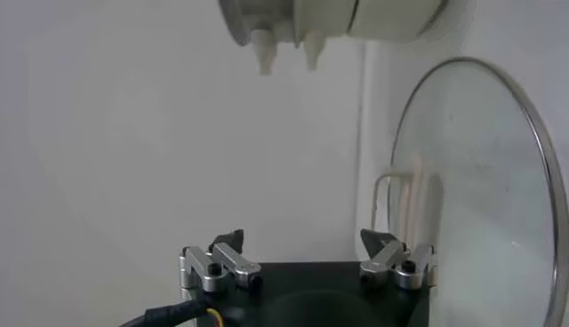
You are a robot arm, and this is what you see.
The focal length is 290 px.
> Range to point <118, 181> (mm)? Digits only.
726
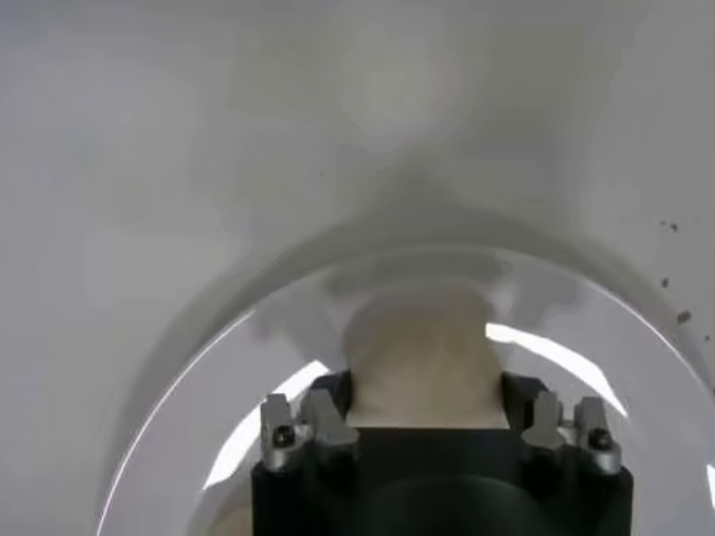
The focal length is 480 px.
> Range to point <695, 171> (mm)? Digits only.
238
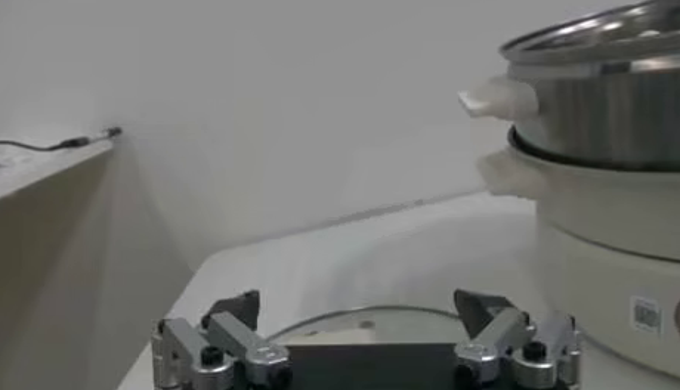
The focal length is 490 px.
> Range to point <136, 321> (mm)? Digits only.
820
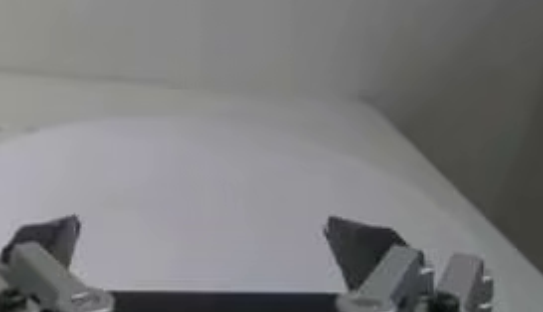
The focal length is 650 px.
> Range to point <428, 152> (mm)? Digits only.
760
